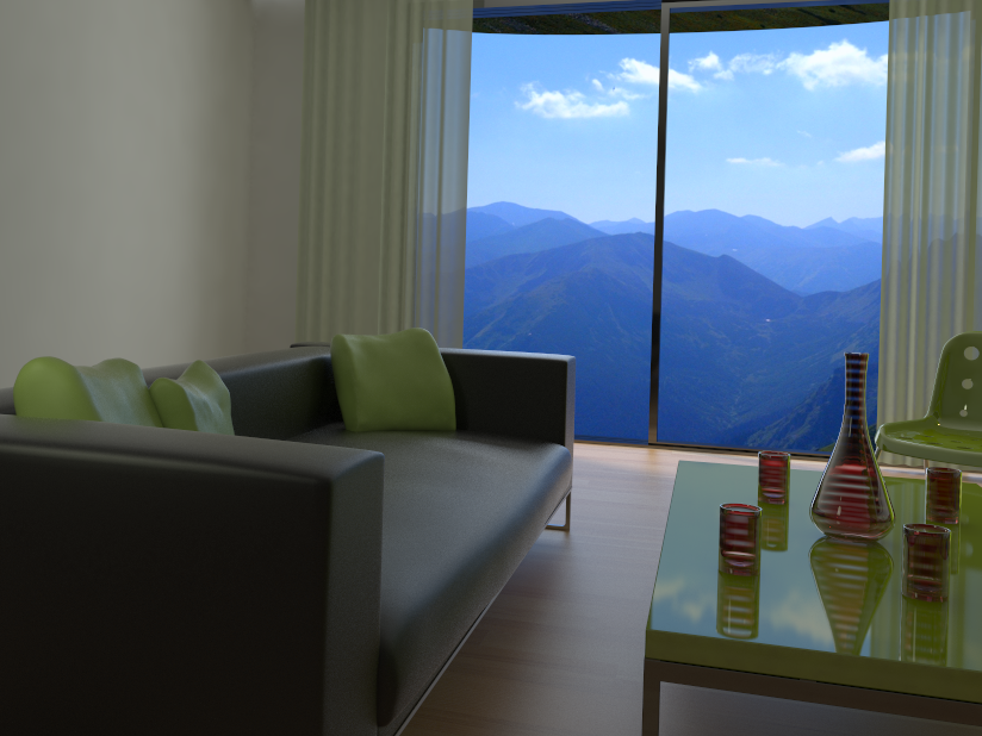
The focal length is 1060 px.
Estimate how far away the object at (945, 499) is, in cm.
248.0
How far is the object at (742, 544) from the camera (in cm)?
198.4
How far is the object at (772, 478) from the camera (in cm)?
264.7
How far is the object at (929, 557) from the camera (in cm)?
185.4
